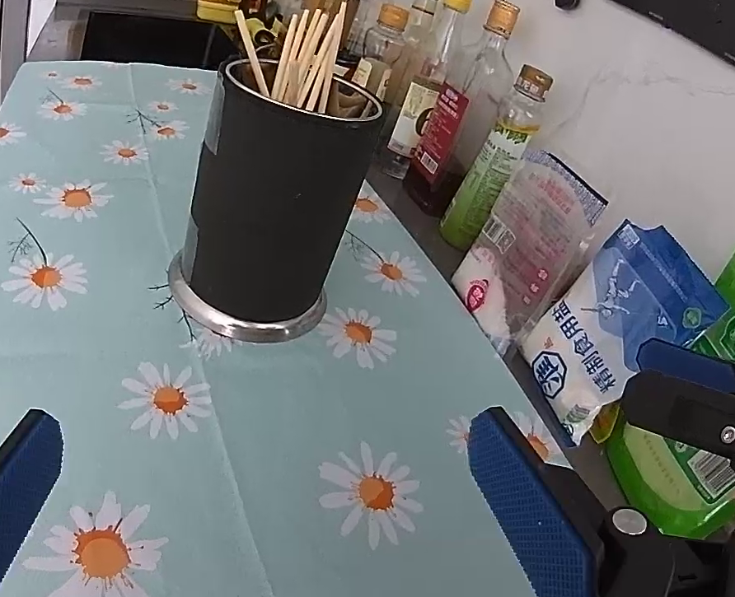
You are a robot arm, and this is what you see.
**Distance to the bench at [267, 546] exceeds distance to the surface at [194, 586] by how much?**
approx. 3.1 centimeters

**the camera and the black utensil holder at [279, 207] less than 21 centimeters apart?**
no

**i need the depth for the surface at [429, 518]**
approx. 28.3 centimeters

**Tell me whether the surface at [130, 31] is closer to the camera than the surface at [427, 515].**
no

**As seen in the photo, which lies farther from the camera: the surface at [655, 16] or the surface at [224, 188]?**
the surface at [655, 16]

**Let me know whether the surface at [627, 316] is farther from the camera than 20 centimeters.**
yes

